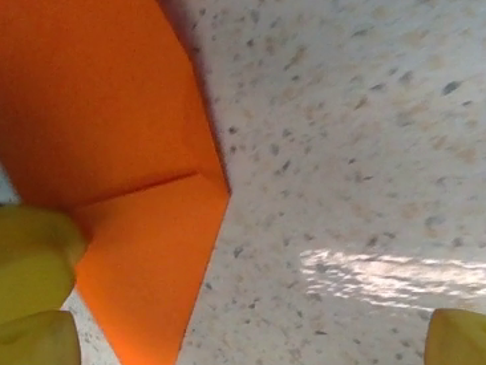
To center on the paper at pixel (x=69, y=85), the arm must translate left.
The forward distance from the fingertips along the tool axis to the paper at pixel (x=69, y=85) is 92 mm.
